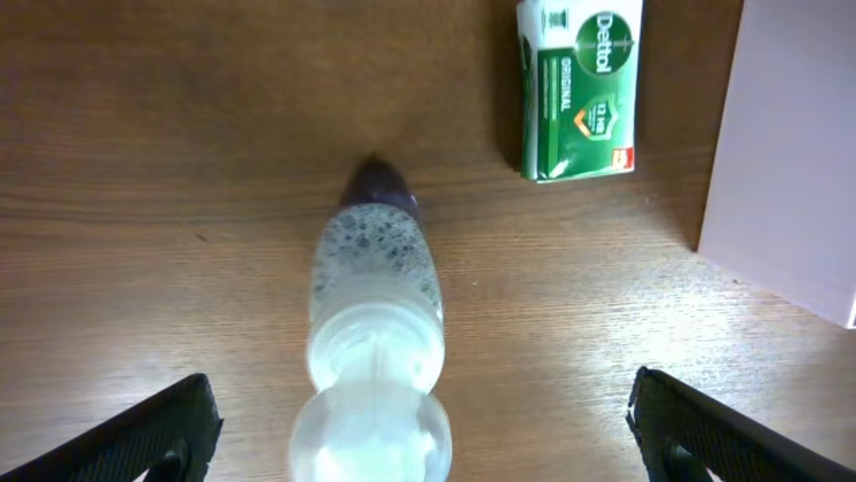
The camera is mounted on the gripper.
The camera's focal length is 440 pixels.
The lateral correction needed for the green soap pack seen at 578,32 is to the right.
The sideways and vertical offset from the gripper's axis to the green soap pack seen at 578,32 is 6.9 centimetres to the right and 7.1 centimetres up.
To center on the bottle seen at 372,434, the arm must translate left.
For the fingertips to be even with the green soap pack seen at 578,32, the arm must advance 15.0 centimetres.
